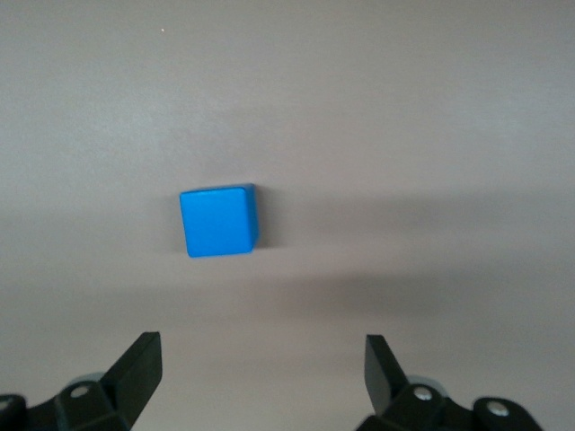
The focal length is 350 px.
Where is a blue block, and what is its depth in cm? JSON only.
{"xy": [218, 222], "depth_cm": 24.7}
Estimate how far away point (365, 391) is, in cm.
31.9
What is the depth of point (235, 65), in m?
0.279
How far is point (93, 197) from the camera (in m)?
0.298
